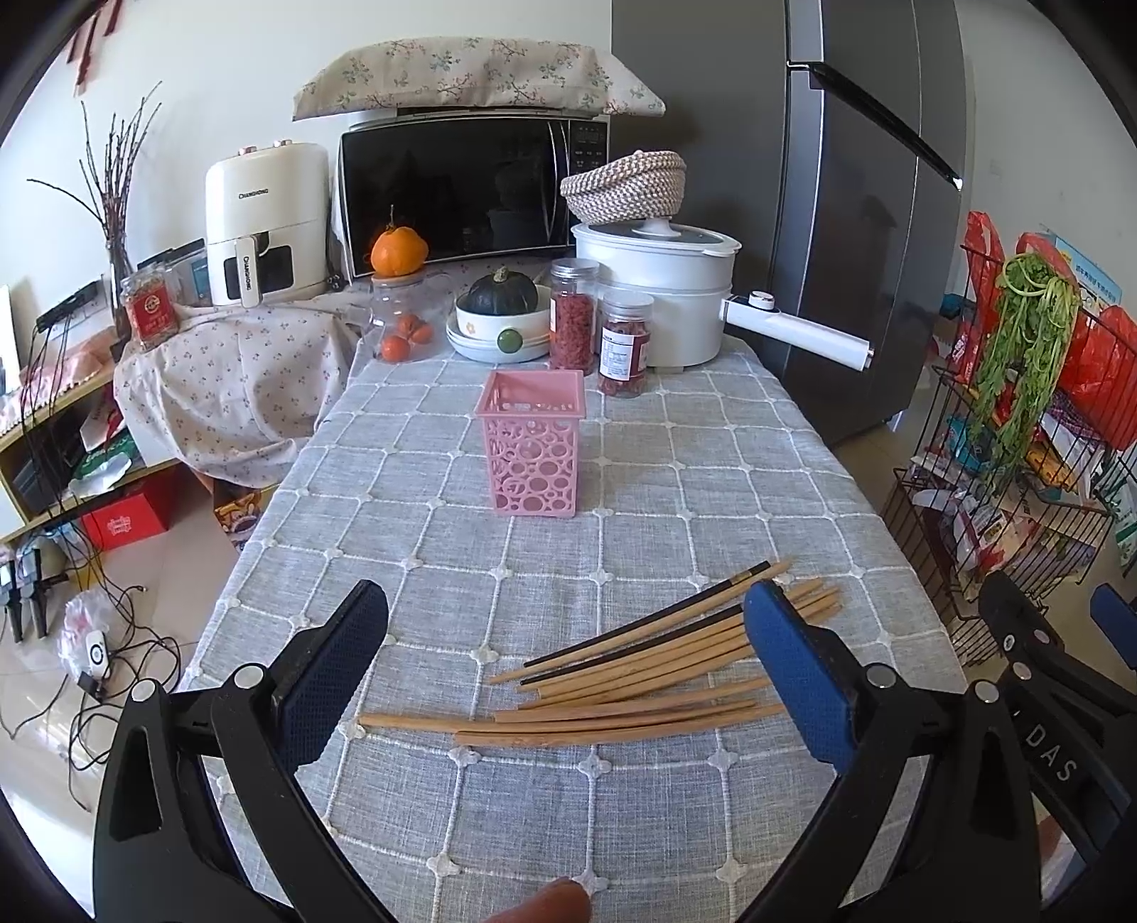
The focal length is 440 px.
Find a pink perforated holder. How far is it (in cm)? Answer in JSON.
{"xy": [531, 414], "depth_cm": 30.3}
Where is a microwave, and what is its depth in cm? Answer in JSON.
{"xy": [475, 181], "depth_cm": 58.5}
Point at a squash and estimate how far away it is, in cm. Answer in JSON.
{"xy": [507, 293], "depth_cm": 56.3}
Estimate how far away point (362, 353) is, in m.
0.625
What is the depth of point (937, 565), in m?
0.421
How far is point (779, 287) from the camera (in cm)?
62.3
